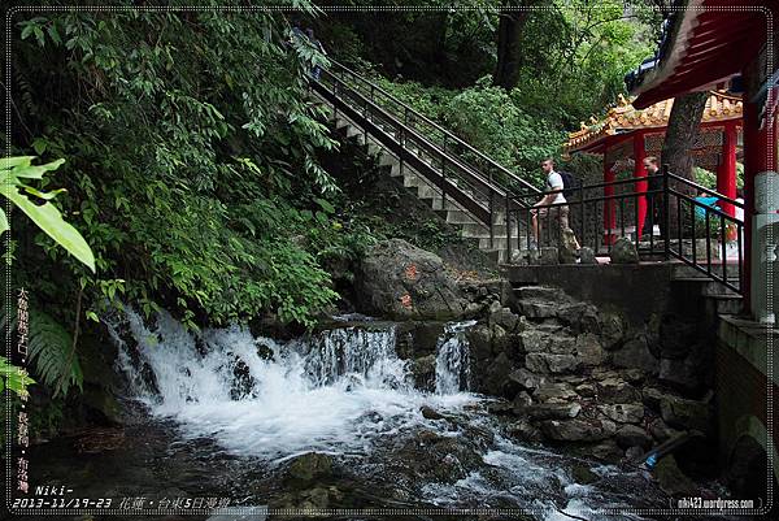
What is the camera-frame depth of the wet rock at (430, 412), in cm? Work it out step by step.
Edges: (421, 406), (444, 418)
Real size across the view ≈ 31.2 cm
Size in the image = √((444 - 421)² + (418 - 406)²) = 26 px
Focal length ≈ 540 px
Depth = focal length × real size / size in the image = 540 × 31.2 / 26 = 648.0 cm
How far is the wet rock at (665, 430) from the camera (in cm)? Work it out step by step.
Edges: (649, 423), (670, 438)
Real size across the view ≈ 28.2 cm
Size in the image = √((670 - 649)² + (438 - 423)²) = 26 px
Depth = focal length × real size / size in the image = 540 × 28.2 / 26 = 585.7 cm
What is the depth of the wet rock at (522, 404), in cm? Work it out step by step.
Edges: (522, 391), (522, 414)
Real size across the view ≈ 28.7 cm
Size in the image = 414 - 391 = 23 px
Depth = focal length × real size / size in the image = 540 × 28.7 / 23 = 673.8 cm
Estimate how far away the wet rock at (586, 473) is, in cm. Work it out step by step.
Edges: (571, 475), (598, 475)
Real size across the view ≈ 25.0 cm
Size in the image = 598 - 571 = 27 px
Depth = focal length × real size / size in the image = 540 × 25.0 / 27 = 500.0 cm
